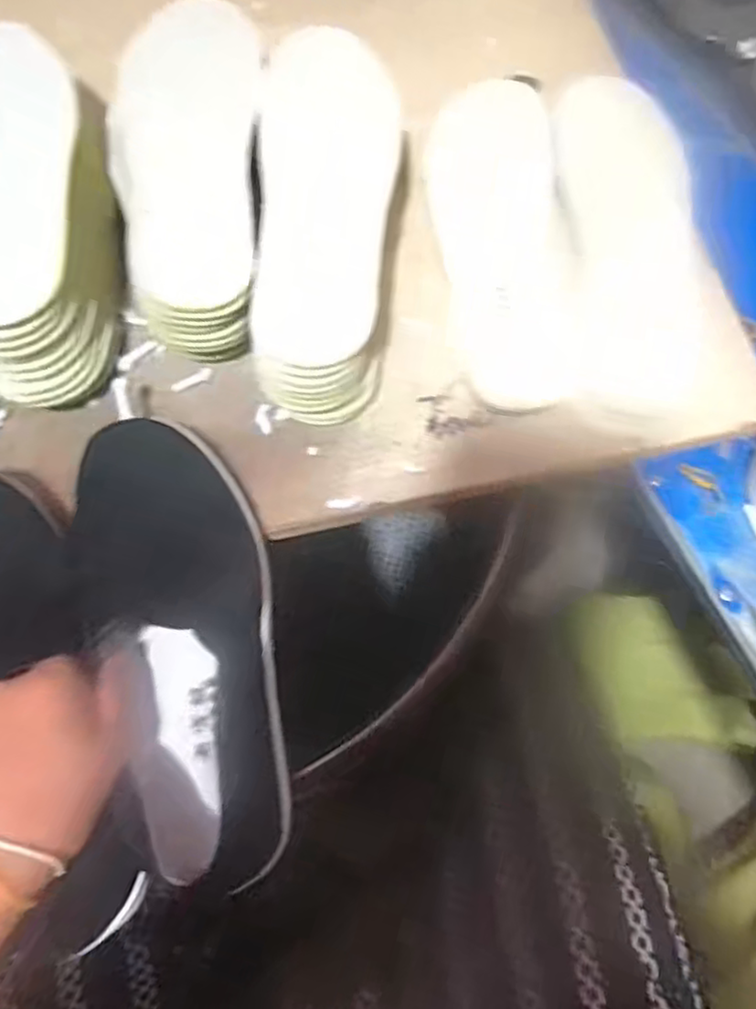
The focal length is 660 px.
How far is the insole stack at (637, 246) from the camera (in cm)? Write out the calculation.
Opposite edges: (611, 75), (653, 417)
Physical size ≈ 23.9 cm
Apparent size = √((653 − 611)² + (417 − 75)²) = 345 px
Depth = focal length × physical size / apparent size = 660 × 23.9 / 345 = 45.7 cm
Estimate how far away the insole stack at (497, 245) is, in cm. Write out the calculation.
Opposite edges: (476, 83), (527, 412)
Physical size ≈ 22.9 cm
Apparent size = √((527 − 476)² + (412 − 83)²) = 333 px
Depth = focal length × physical size / apparent size = 660 × 22.9 / 333 = 45.4 cm
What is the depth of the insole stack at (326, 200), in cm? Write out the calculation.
Opposite edges: (336, 28), (318, 425)
Physical size ≈ 26.2 cm
Apparent size = √((336 − 318)² + (425 − 28)²) = 397 px
Depth = focal length × physical size / apparent size = 660 × 26.2 / 397 = 43.6 cm
